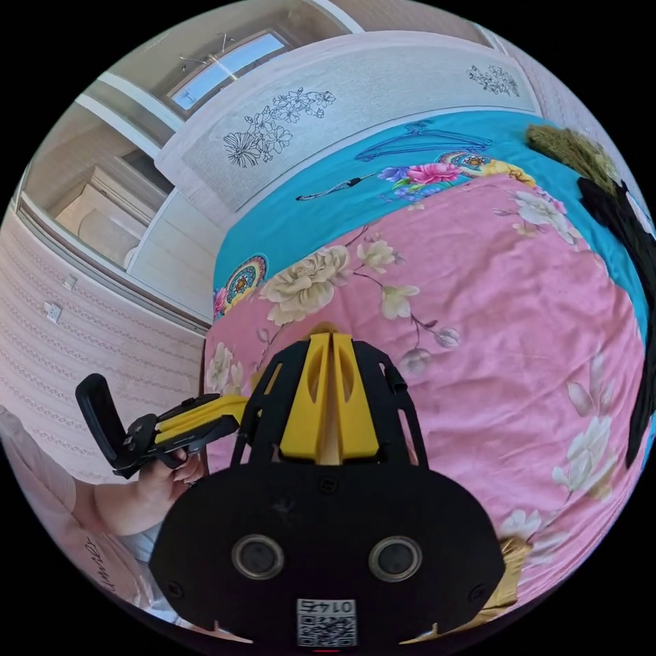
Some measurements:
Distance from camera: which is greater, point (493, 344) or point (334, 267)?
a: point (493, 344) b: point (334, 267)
b

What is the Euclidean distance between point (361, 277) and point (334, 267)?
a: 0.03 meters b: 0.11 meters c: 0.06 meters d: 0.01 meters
c

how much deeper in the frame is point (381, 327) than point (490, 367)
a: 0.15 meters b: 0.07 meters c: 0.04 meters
b

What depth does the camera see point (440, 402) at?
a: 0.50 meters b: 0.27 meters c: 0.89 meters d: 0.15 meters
d

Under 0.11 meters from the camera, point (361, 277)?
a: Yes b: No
b

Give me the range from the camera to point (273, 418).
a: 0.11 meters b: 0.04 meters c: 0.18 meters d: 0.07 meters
d

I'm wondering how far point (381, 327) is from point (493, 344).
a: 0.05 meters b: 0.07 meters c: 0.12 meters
c

